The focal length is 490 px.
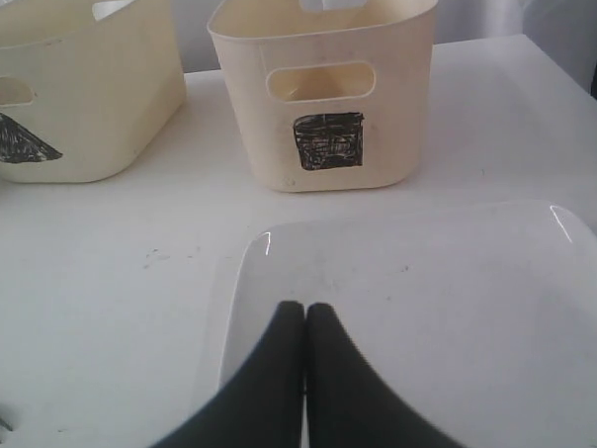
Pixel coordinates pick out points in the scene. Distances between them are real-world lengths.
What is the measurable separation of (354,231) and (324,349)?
12.05 inches

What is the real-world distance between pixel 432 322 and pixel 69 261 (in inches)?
12.11

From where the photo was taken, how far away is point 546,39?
28.41 inches

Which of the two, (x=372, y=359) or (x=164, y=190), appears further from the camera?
(x=164, y=190)

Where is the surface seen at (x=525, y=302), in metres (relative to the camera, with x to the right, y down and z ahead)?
(0.148, 0.051, 0.321)

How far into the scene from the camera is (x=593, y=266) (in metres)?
0.331

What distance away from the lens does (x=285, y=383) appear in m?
0.081

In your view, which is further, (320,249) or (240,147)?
(240,147)

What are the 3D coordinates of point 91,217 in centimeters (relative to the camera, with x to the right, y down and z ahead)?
(-20.1, -0.7, 47.9)

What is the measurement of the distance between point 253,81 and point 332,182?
12.0 centimetres

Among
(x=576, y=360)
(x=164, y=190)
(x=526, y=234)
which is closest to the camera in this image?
(x=576, y=360)

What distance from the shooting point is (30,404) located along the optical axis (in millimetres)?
319

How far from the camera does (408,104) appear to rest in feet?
1.227

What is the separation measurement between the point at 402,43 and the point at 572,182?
197mm

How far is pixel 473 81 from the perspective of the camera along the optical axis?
23.09 inches

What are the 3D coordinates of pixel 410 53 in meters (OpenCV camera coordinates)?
(0.079, -0.120, 0.341)

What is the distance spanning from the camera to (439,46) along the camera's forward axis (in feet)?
2.269

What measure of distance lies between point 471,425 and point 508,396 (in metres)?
0.028

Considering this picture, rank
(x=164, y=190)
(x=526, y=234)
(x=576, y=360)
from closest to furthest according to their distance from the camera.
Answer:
(x=576, y=360), (x=526, y=234), (x=164, y=190)

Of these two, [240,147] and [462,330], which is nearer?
[462,330]

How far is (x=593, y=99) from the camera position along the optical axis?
1.680 feet

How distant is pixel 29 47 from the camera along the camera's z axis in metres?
0.390

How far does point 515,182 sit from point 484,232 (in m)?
0.076
